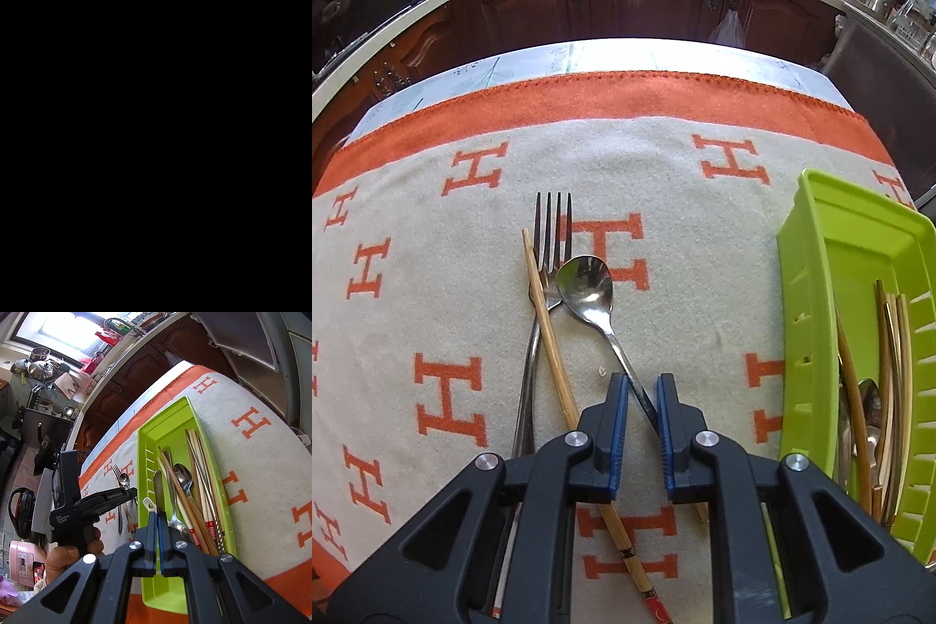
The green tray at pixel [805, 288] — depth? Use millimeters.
113 mm
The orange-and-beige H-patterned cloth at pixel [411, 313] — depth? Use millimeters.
141 mm
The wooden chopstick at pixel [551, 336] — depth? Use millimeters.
129 mm
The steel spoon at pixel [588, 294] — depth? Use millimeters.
139 mm
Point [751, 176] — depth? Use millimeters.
162 mm
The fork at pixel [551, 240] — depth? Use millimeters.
150 mm
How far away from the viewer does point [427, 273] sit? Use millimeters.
148 mm
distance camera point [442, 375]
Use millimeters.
132 mm
